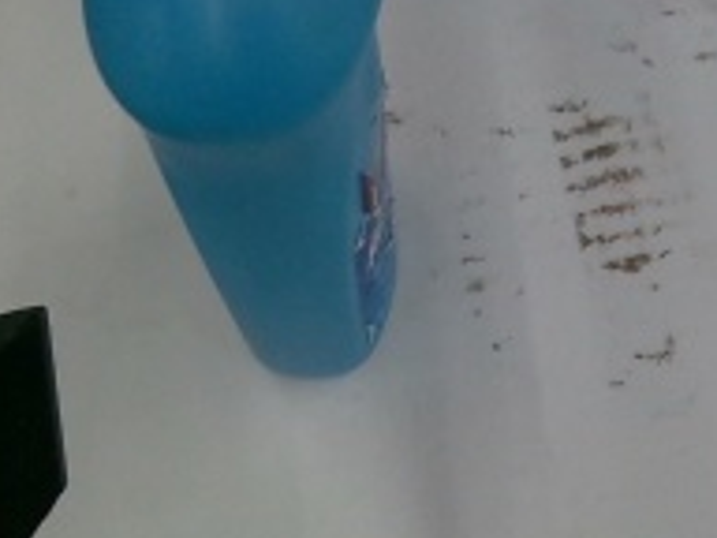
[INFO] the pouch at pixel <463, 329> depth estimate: not in frame
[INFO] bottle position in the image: <255, 110>
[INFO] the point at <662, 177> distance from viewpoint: 0.299 metres
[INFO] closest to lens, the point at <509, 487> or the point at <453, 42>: the point at <509, 487>
